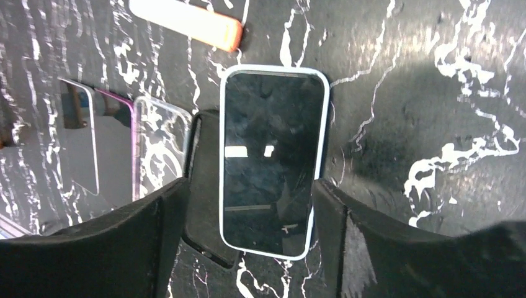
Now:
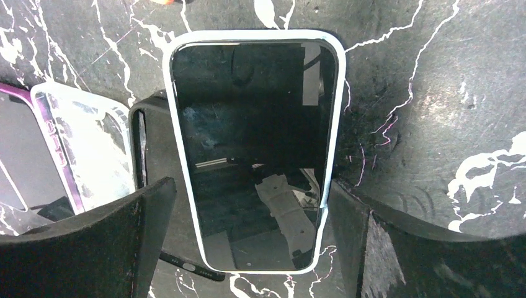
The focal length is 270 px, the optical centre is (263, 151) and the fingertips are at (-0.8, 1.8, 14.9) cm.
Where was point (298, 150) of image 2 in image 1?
[296, 150]
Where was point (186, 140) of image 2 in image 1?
[225, 138]
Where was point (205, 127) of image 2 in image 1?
[238, 130]
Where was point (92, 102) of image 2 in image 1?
[170, 109]
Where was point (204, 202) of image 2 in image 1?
[229, 190]
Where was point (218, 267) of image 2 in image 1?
[233, 243]
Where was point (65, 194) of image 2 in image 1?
[130, 182]
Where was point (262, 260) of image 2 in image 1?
[265, 241]
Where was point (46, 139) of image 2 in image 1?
[132, 136]
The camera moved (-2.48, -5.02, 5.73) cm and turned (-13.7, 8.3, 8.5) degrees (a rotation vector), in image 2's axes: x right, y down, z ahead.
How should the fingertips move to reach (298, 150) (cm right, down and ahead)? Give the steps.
Same point in image 1: (296, 150)
Lens distortion: small
With the camera's turn undone = (296, 150) rotated by (13.7, -8.3, -8.5) degrees = (252, 82)
Disparity in y = 82 − 150 = -68 px
Pixels from centre = 82 − 151 = -69 px
Depth = (focal length × move down − pixels from centre × move ahead) ÷ disparity = (270 × (-5.02) − (-69) × 5.73) ÷ (-68) = (-1355.4 − (-395.37)) ÷ (-68) = -960.03 ÷ (-68) = 14.1 cm
Right of the camera = (x − centre x) × depth ÷ focal length = (298 − 263) × 14.1 ÷ 270 = 1.8 cm
Down from the camera = (y − centre y) × depth ÷ focal length = (150 − 151) × 14.1 ÷ 270 = -0.1 cm
From the fingertips = (right, down, depth) − fingertips = (1.8, -0.1, 14.1) − (-0.8, 1.8, 14.9) = (2.6, -1.9, -0.8) cm
Would the fingertips close on that exact spot? maybe
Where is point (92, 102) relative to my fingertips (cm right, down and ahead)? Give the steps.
Same point in image 1: (170, 109)
Lens distortion: small
With the camera's turn undone = (170, 109) rotated by (13.7, -8.3, -8.5) degrees = (104, 54)
Disparity in y = 54 − 102 = -48 px
Pixels from centre = 54 − 151 = -97 px
Depth = (focal length × move down − pixels from centre × move ahead) ÷ disparity = (270 × (-5.02) − (-97) × 5.73) ÷ (-48) = (-1355.4 − (-555.81)) ÷ (-48) = -799.59 ÷ (-48) = 16.7 cm
Right of the camera ≈ -10.7 cm
Down from the camera ≈ -3.1 cm
From the fingertips = (right, down, depth) − fingertips = (-10.7, -3.1, 16.7) − (-0.8, 1.8, 14.9) = (-9.9, -4.9, 1.8) cm
Would the fingertips close on that exact spot? no
